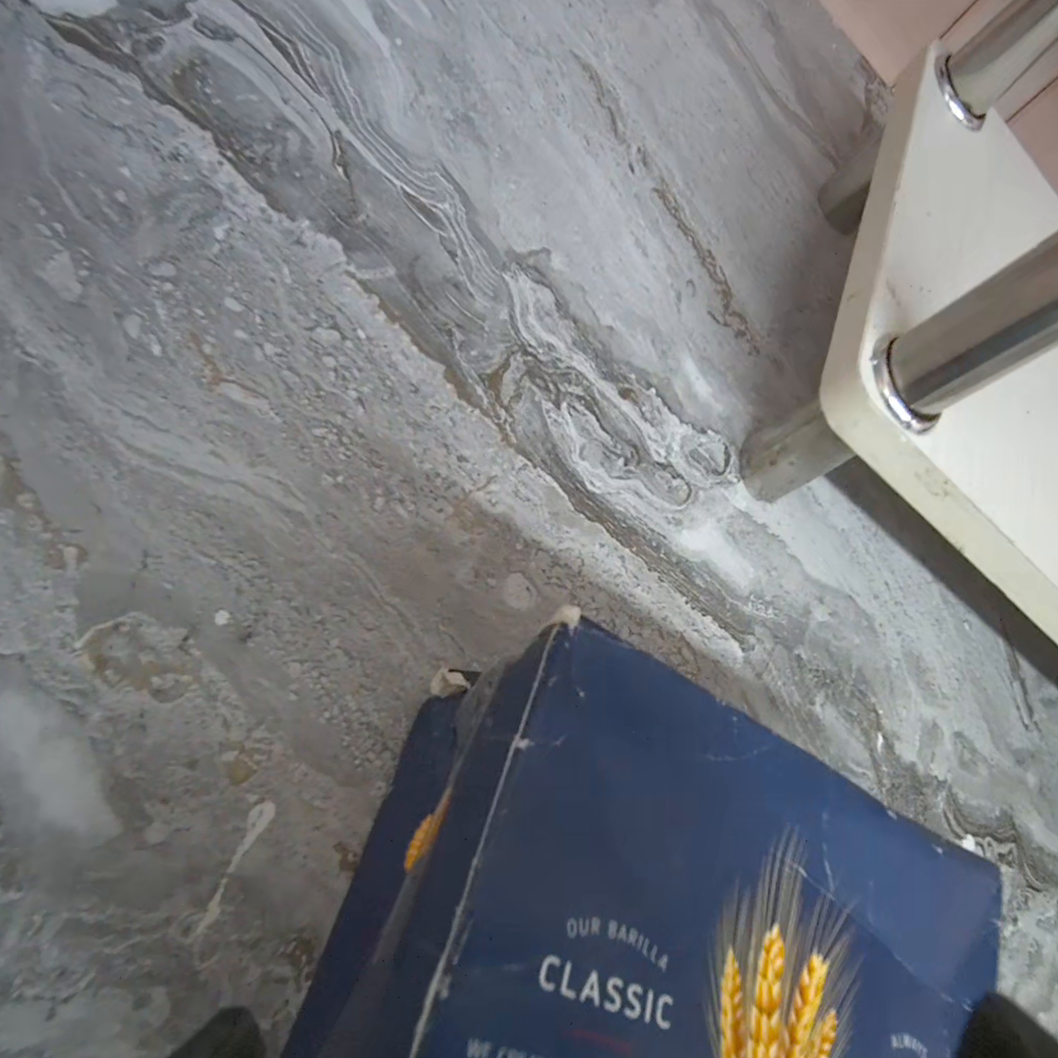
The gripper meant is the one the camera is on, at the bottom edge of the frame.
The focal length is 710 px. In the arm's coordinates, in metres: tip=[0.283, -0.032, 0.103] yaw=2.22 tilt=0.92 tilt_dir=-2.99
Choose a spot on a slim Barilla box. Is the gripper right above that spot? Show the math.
Slim Barilla box: at (656, 969)
Where the gripper would land: (553, 1012)
Offset right in the image ≈ 0.019 m
Offset up in the image ≈ 0.005 m
Image right, in the arm's axes = (cos(yaw), sin(yaw)) = (cos(2.22), sin(2.22)) = (-0.605, 0.797)
Image up, in the arm's axes = (-sin(yaw), cos(yaw)) = (-0.797, -0.605)
Move = offset right × image right + offset up × image up = 0.019 × (-0.605, 0.797) + 0.005 × (-0.797, -0.605) = (-0.015, 0.012) m
Goal = tip + move = (0.283, -0.032) + (-0.015, 0.012) = (0.268, -0.020) m
Length of the move = √((-0.015)² + 0.012²) = 0.019 m
Lined up (within 0.02 m)? 0.019 < 0.02, so yes
